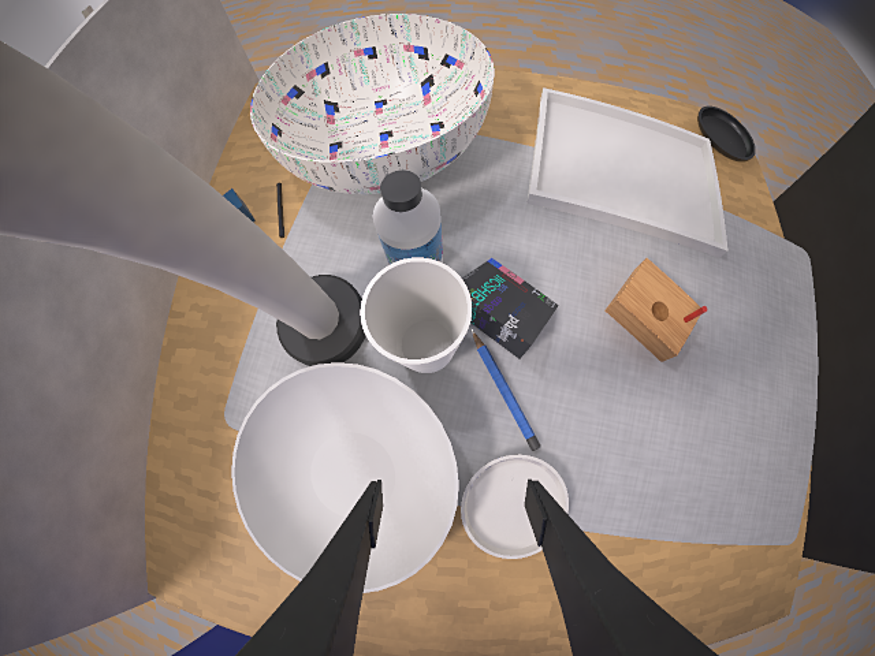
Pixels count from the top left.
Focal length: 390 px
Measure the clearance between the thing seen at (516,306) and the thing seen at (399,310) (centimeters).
1.0

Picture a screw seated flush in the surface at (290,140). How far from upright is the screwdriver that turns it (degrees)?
57

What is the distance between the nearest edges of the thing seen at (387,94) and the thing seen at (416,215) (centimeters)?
1.6

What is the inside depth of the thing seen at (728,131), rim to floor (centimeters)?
1.3

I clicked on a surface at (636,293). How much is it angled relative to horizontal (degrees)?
0

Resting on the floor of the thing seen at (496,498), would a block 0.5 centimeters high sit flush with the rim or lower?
yes

